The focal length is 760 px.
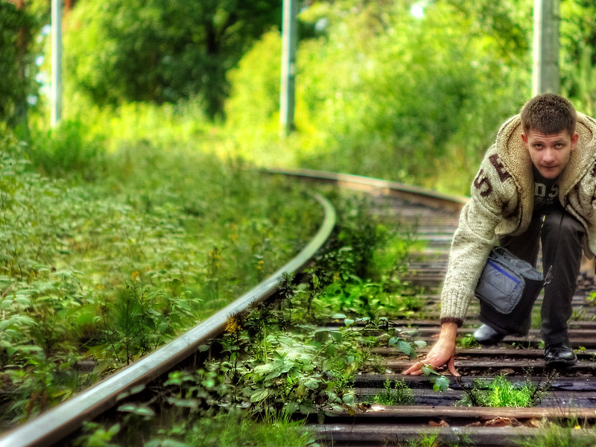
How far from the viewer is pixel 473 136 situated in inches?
554

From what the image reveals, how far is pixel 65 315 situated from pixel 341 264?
1977 millimetres

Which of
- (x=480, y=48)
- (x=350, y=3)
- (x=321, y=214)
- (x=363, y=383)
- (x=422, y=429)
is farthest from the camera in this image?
(x=350, y=3)

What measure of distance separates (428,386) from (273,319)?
0.88m

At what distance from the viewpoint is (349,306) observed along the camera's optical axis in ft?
14.7

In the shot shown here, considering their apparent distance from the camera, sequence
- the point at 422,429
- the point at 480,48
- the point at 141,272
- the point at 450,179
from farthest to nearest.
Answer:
1. the point at 480,48
2. the point at 450,179
3. the point at 141,272
4. the point at 422,429

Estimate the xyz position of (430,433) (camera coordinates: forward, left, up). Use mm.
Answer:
(2639, -465, -737)

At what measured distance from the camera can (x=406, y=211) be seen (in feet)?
34.8

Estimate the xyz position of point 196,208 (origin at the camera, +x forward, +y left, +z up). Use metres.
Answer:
(9.11, 1.19, 0.18)

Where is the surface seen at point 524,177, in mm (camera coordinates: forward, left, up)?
(3254, -983, 200)

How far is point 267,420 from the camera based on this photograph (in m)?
2.77

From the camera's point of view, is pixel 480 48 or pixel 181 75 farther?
pixel 181 75

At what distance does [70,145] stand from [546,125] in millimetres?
9676

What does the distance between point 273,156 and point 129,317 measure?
20.6 m

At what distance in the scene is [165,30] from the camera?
1590 inches

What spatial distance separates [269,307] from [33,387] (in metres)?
1.23

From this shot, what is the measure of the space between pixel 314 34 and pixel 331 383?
40979 mm

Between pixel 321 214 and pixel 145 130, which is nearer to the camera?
pixel 321 214

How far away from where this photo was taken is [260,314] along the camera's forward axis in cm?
366

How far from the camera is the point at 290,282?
13.8 feet

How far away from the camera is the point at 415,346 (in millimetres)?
3706

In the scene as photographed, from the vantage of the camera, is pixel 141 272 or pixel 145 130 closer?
pixel 141 272

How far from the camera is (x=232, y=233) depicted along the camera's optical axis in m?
7.33
